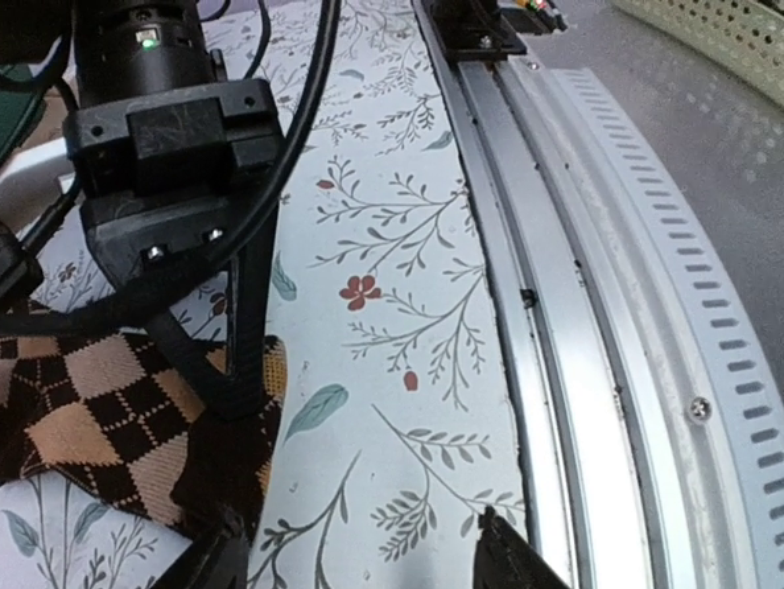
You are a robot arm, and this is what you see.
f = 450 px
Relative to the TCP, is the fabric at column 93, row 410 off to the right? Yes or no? No.
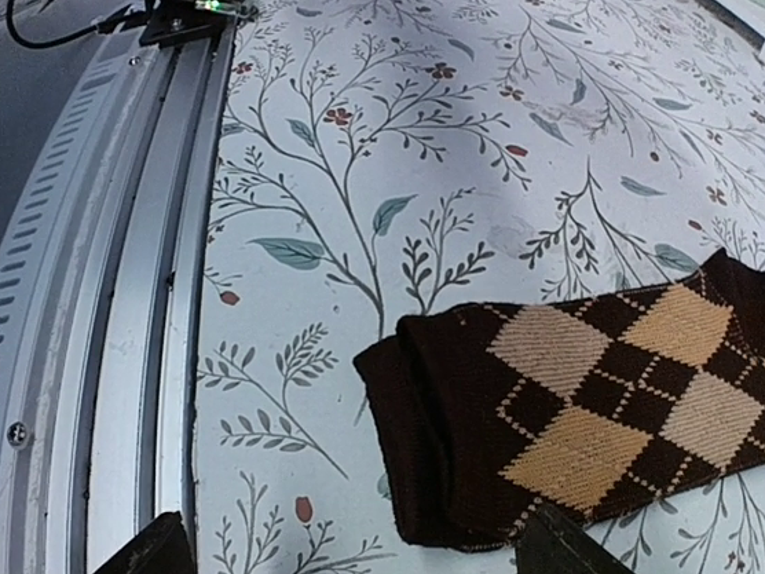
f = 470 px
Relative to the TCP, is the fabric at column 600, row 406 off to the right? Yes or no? Yes.
